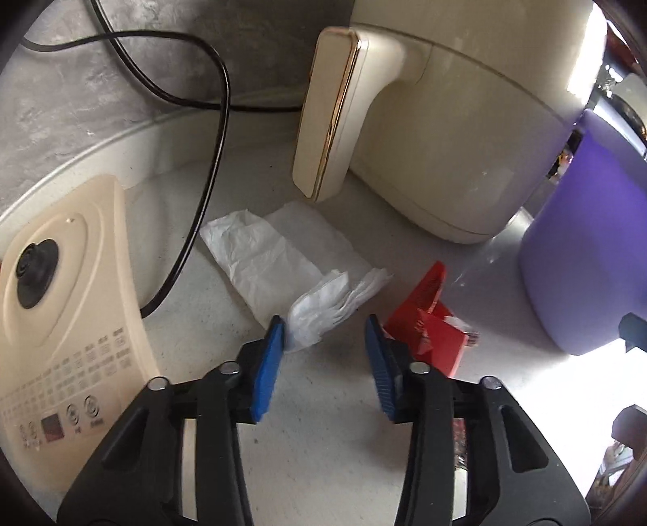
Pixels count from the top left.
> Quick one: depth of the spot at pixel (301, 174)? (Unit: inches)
6.1 in.
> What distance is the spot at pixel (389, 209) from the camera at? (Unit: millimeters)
197 mm.
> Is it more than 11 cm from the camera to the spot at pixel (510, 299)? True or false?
True.
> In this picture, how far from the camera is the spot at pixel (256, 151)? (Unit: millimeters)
223 mm.
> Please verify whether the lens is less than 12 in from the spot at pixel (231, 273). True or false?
True.
